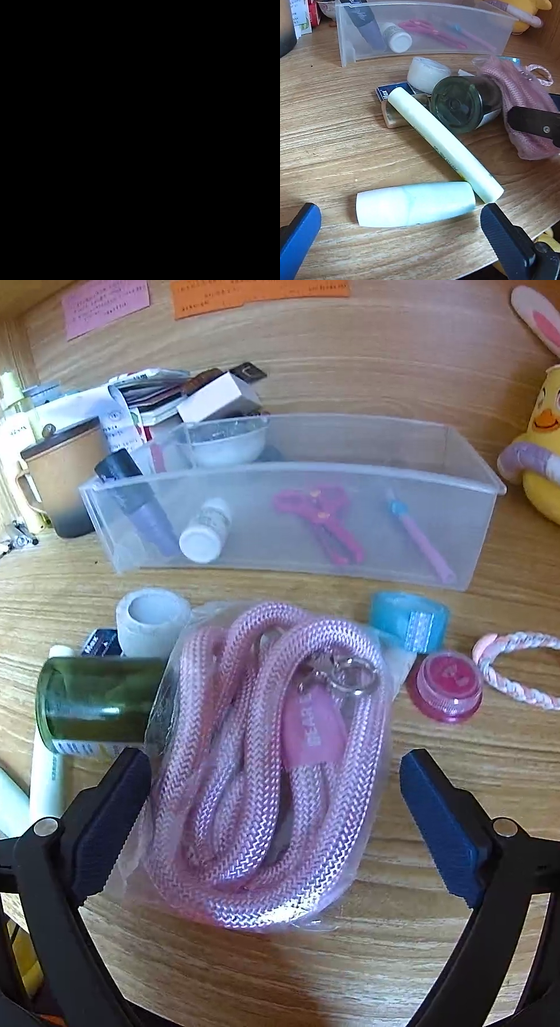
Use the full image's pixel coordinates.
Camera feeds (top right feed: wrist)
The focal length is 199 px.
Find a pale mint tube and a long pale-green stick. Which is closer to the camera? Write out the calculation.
Pale mint tube: at (416, 204), depth ≈ 10.9 cm
Long pale-green stick: at (443, 141), depth ≈ 13.0 cm
Depths: 10.9 < 13.0
Closer to the camera: pale mint tube
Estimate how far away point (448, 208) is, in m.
0.110
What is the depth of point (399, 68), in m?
0.217
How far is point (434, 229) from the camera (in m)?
0.113
